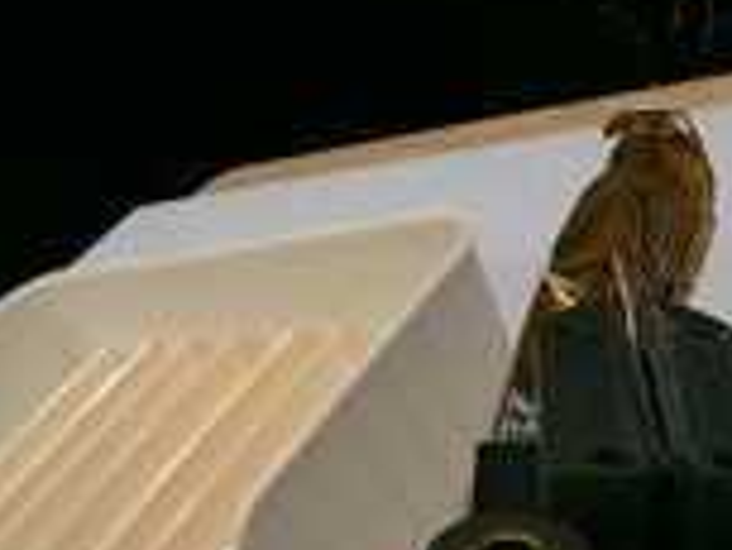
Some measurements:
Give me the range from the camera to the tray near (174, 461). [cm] 31.5
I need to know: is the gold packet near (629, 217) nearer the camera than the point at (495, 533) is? No
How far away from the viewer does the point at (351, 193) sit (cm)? 62.2
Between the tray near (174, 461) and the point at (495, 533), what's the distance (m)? 0.253
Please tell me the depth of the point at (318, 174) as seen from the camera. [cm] 68.1
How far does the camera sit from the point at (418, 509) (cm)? 26.0
